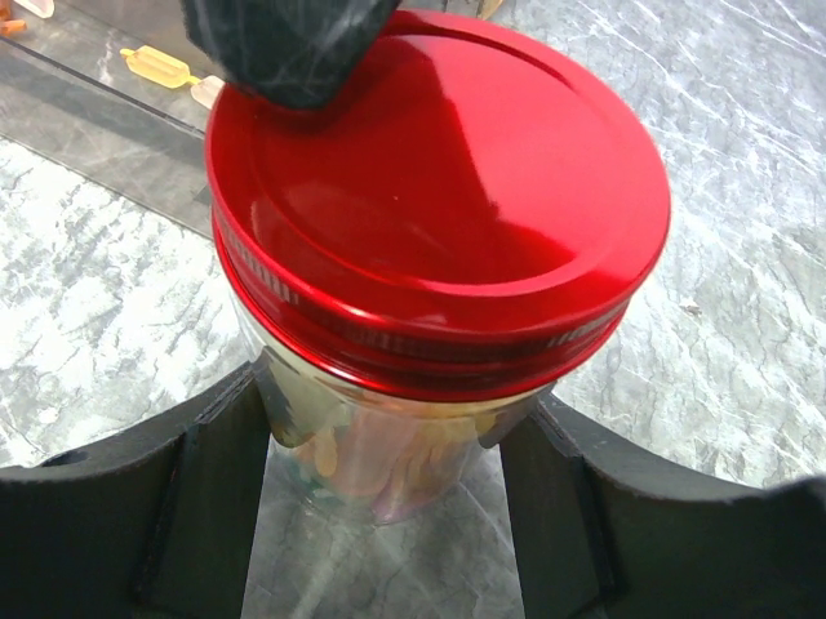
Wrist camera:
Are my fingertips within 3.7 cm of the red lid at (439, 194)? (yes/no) No.
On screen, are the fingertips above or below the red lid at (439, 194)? Below.
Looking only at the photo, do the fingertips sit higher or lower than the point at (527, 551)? Higher.
